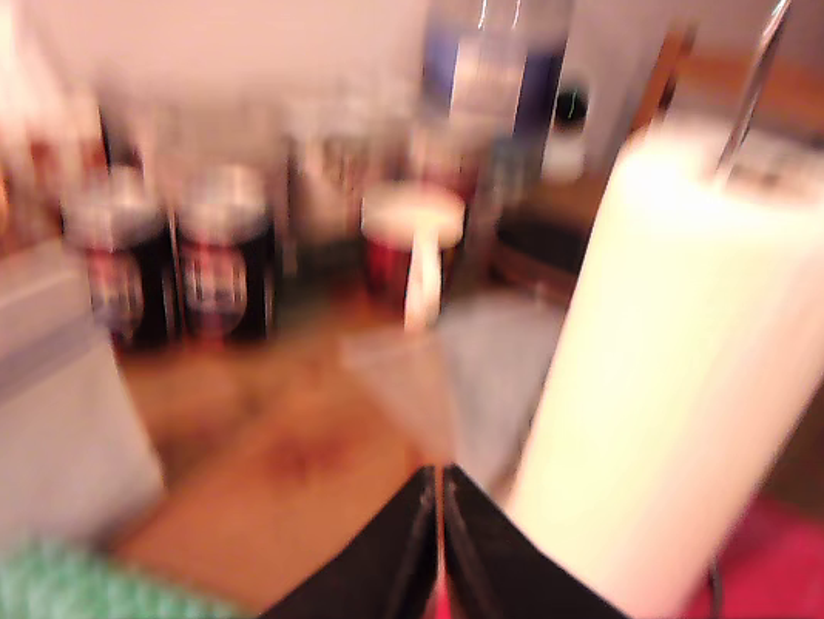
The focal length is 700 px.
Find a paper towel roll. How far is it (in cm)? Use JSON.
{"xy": [721, 297], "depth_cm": 22.7}
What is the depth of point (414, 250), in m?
0.527
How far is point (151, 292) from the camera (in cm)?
46.1
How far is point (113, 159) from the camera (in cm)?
57.1
